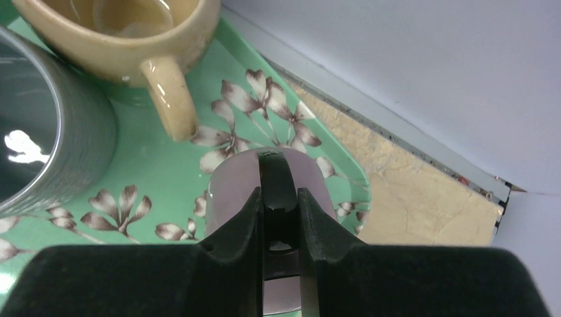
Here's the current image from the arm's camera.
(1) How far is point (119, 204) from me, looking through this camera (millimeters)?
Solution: 207
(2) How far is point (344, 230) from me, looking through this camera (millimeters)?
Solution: 89
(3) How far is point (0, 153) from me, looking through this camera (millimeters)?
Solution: 181
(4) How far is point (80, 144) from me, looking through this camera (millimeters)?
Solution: 137
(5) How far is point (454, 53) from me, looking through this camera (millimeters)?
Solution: 191
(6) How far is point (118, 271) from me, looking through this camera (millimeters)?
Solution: 33
